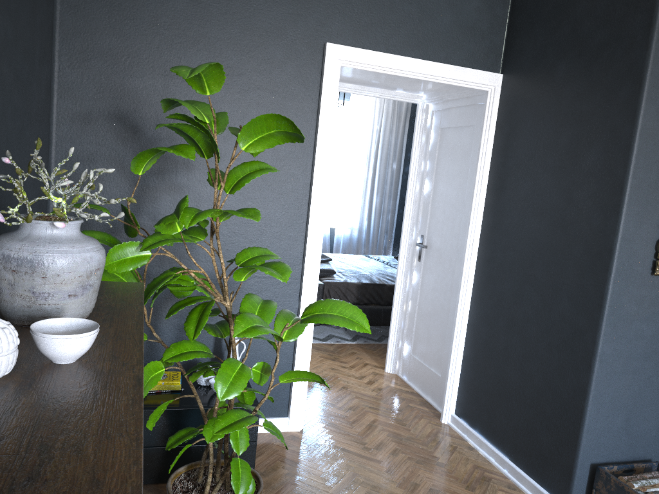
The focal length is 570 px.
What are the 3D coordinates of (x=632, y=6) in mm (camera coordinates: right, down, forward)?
(1369, -1131, 2579)

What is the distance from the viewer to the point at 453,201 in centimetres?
403

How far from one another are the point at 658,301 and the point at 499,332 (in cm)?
90

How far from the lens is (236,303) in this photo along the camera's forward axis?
3.27 meters

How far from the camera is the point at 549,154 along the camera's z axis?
3.05m

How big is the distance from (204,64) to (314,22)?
1.51m

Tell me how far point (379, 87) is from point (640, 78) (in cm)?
200

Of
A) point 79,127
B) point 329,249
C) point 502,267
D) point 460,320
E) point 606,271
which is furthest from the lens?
point 329,249

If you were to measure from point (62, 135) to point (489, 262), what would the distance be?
2498 millimetres

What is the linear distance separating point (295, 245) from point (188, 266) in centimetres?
61

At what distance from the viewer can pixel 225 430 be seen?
1.95 m

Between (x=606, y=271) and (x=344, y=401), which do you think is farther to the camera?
(x=344, y=401)

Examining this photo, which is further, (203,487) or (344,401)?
(344,401)

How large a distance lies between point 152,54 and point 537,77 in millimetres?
2082

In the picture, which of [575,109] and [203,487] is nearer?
[203,487]

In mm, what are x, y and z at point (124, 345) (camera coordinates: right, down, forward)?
(-430, 187, 1197)

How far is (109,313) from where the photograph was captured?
142 cm

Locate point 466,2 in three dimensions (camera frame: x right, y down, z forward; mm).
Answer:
(815, -1502, 3384)

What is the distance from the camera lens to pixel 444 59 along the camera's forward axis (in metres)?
3.40

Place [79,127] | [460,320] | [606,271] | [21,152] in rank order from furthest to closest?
[460,320], [79,127], [606,271], [21,152]

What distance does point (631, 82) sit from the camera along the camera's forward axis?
8.40ft

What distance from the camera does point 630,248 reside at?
103 inches

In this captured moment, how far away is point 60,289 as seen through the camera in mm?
1239
